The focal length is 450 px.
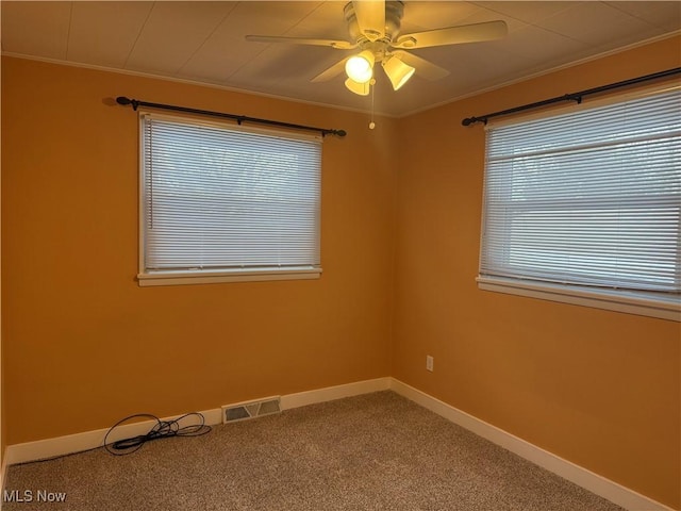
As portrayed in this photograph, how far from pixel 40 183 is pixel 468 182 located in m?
2.69

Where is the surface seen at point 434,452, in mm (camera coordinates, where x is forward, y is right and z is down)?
(2828, 594, 1245)

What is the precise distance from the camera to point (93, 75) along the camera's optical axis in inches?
105

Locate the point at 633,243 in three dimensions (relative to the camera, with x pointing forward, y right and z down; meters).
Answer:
(2.27, 1.48, -0.06)

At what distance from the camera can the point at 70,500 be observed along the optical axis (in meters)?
2.26

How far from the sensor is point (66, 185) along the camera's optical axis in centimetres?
264

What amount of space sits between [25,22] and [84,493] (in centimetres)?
233

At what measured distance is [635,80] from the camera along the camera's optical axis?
220cm

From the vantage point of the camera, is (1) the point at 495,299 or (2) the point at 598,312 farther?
(1) the point at 495,299

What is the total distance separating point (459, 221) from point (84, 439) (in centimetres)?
284

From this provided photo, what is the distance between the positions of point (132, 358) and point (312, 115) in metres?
2.14

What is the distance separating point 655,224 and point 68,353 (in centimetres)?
331

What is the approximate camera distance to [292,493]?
7.78 ft

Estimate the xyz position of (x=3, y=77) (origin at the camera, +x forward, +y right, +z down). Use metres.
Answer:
(2.47, -1.85, -0.98)

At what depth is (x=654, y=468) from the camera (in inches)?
86.6

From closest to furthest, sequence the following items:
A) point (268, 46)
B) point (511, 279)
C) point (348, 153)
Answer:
point (268, 46) → point (511, 279) → point (348, 153)

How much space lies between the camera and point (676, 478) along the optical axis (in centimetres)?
212

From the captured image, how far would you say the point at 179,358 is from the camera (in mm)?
3047

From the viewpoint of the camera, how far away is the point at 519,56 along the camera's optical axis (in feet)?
8.04

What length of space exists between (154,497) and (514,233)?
2.55 meters

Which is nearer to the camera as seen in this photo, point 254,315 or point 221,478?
point 221,478

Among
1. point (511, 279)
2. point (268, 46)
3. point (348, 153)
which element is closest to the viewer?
point (268, 46)
